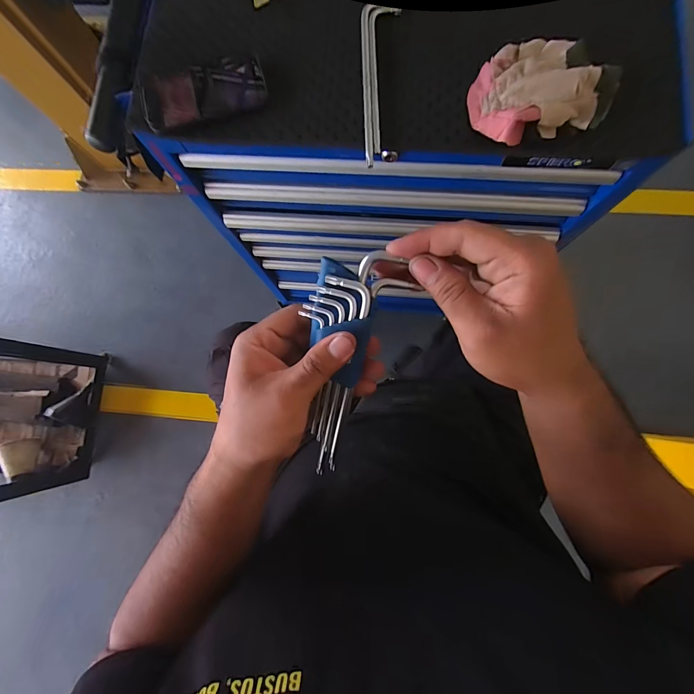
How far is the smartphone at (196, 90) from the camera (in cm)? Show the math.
Edges: (142, 108), (265, 77)
Real size parallel to the image plane ≈ 15.9 cm
Apparent size = sqrt((265 - 142)^2 + (108 - 77)^2) = 127 px
Focal length ≈ 350 px
Distance from the camera = focal length * real size / apparent size = 350 * 15.9 / 127 = 43.8 cm
